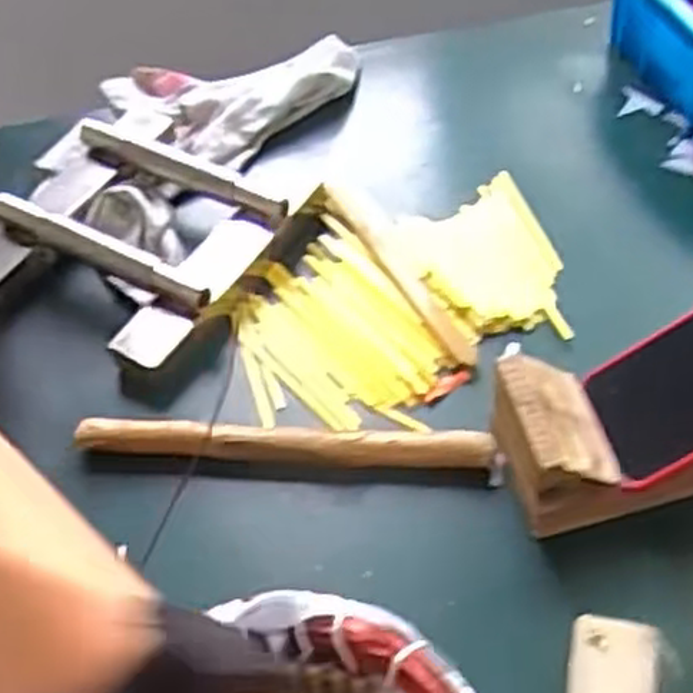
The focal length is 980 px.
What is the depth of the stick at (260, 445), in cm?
58.3
